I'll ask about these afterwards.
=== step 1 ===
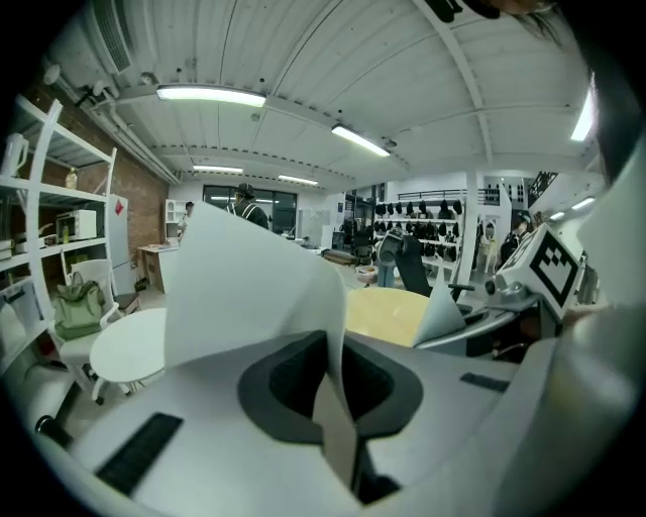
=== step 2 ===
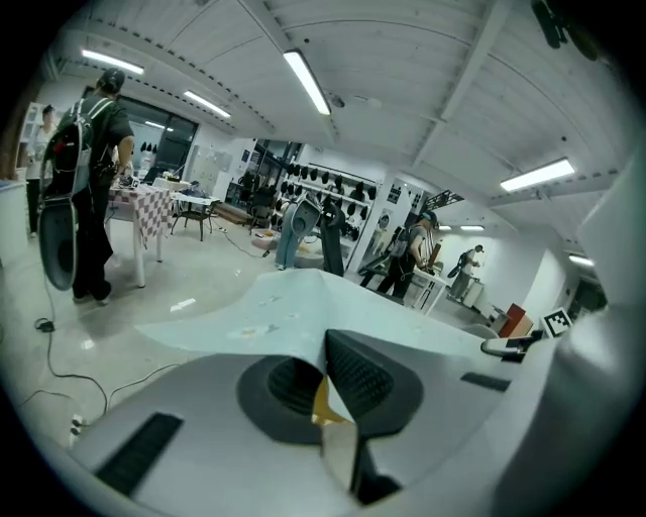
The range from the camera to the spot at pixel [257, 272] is 6.4 feet.
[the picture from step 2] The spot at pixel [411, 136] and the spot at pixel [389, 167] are 3.0 feet apart.
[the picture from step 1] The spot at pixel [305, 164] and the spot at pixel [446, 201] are 11.6 feet apart.
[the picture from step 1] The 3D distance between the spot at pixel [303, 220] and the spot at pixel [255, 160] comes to 9.2 feet.
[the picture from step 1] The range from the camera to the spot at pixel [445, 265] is 7.9 feet.
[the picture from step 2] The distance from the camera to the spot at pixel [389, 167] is 9.7 feet.
